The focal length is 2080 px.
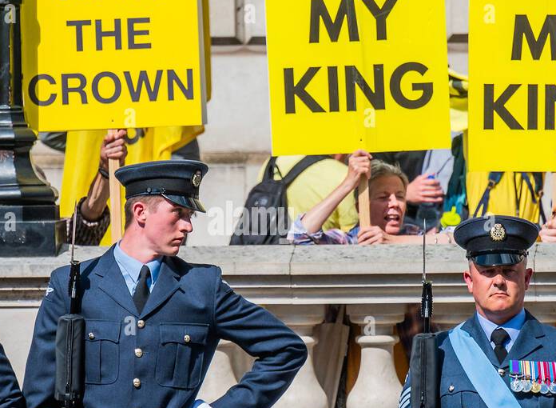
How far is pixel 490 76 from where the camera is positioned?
905 centimetres

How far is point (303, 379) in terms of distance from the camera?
26.2 ft

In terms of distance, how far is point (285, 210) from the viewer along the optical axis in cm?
979

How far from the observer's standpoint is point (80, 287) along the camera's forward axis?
257 inches

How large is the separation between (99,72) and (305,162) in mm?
1343

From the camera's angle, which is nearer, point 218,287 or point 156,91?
point 218,287

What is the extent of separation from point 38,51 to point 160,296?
9.20 ft

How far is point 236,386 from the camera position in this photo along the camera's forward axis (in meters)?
6.61

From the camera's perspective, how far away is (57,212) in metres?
8.40

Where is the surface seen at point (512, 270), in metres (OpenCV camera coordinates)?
(0.73, 0.21, 6.45)

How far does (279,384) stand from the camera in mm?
6624

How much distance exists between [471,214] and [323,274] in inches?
107

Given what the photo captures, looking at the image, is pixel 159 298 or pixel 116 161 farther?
pixel 116 161

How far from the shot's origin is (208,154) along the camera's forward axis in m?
13.1

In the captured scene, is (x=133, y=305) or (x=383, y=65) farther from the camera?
(x=383, y=65)

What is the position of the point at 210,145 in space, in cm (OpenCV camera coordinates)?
(-43, -37, 1315)

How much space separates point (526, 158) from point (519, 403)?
9.41 ft

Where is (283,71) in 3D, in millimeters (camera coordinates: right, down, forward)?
(22, -569, 8965)

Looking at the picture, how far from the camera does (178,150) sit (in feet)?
42.4

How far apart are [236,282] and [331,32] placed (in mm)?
1516

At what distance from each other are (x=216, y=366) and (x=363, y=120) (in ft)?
4.94
